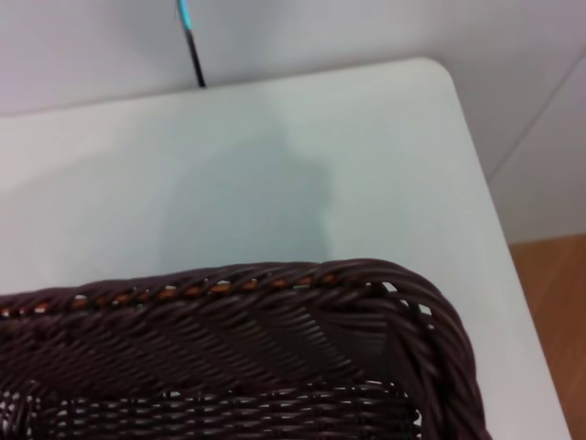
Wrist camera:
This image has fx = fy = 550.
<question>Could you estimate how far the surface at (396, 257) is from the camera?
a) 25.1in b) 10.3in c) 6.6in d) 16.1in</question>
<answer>d) 16.1in</answer>
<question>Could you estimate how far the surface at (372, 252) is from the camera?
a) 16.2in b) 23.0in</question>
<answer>a) 16.2in</answer>
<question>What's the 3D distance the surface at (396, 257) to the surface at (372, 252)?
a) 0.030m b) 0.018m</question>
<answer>b) 0.018m</answer>
